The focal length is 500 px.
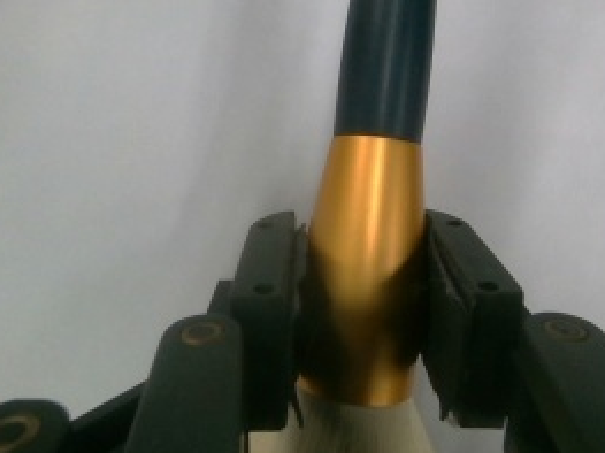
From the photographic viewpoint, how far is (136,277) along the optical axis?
0.123 m

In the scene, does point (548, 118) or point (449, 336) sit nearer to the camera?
point (449, 336)

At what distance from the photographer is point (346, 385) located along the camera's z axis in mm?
83

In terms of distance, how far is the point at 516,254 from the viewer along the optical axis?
0.450ft

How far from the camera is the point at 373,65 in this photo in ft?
0.263

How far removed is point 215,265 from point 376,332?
5.6 centimetres

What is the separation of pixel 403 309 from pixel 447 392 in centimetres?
1.5

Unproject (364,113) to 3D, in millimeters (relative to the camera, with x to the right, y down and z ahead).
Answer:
(10, -18, 80)

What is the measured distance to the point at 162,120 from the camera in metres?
0.124

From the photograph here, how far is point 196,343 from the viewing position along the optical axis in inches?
2.65

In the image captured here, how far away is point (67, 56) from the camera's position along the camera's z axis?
4.75 inches

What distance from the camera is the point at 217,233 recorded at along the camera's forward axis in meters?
0.126

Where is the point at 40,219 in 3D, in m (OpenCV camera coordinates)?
(-0.063, -0.002, 0.120)

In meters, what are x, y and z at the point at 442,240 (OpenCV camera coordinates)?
(0.024, 0.002, 0.086)

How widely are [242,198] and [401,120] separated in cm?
5.7

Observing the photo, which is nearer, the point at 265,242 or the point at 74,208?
the point at 265,242

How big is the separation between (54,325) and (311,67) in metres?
0.090

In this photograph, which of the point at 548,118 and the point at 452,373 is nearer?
the point at 452,373

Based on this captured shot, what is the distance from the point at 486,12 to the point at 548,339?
4.02 inches

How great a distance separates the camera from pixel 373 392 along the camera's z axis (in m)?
0.083
